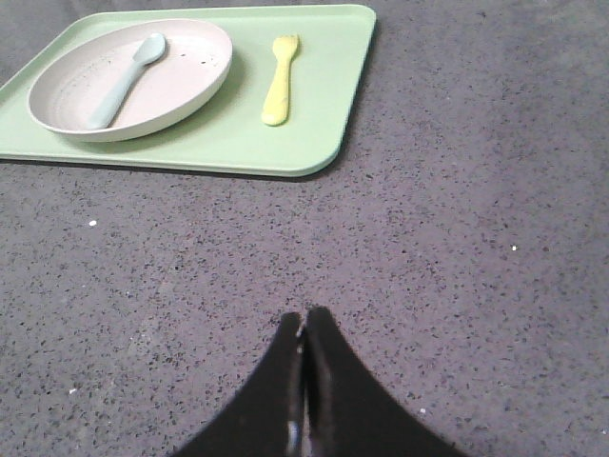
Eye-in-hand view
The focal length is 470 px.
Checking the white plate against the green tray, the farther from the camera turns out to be the white plate.
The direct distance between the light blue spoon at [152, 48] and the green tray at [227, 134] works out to 0.18 metres.
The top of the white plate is 0.03 metres above the countertop.
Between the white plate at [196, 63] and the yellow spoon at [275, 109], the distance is 0.13 metres.
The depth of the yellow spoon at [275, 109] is 0.41 metres.
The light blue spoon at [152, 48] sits 0.50 metres from the camera.
